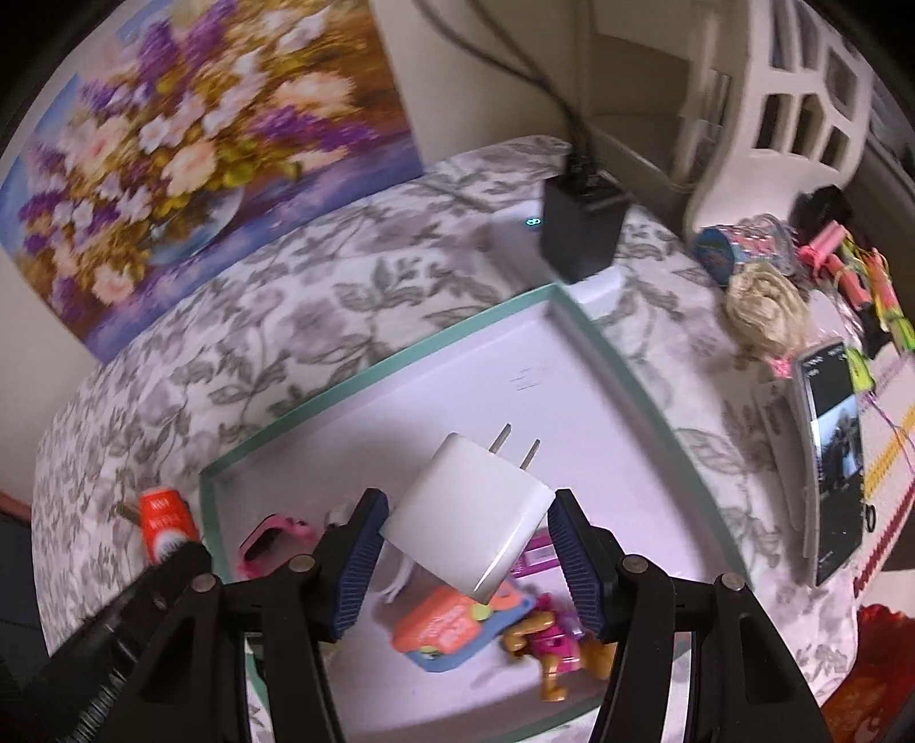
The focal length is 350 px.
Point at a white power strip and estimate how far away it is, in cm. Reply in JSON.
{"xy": [513, 228], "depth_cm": 25.0}
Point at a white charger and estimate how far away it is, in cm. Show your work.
Location: (472, 512)
Edges: (425, 467), (531, 537)
Span in pixels = sqrt((531 - 425)^2 + (537 - 467)^2) = 127 px
Physical span: about 3.8 cm
Depth = focal length * physical span / span in pixels = 350 * 3.8 / 127 = 10.5 cm
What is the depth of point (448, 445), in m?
0.108
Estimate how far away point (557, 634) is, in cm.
14.1
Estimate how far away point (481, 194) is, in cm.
31.9
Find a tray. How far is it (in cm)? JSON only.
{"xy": [532, 364], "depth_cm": 23.0}
